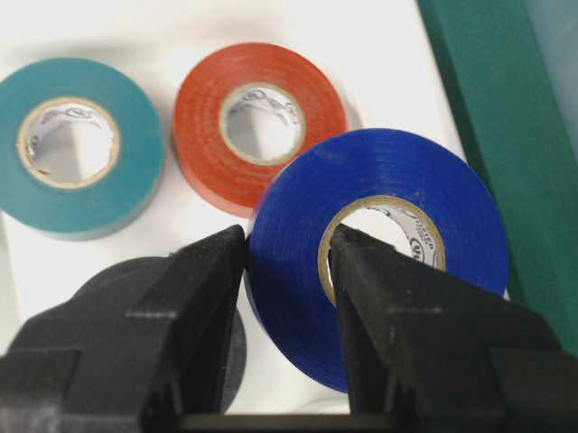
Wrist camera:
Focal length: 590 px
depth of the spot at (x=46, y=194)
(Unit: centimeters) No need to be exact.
The depth is 22cm.
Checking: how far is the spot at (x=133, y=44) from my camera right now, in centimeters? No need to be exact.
It's 25cm away.
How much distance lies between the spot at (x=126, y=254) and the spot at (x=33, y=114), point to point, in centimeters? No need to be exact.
About 7cm.
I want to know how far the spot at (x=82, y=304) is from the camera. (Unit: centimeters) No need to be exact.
9cm, roughly.
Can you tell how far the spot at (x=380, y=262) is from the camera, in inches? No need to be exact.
Depth: 4in.
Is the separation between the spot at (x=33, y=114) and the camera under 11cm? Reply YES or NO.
NO
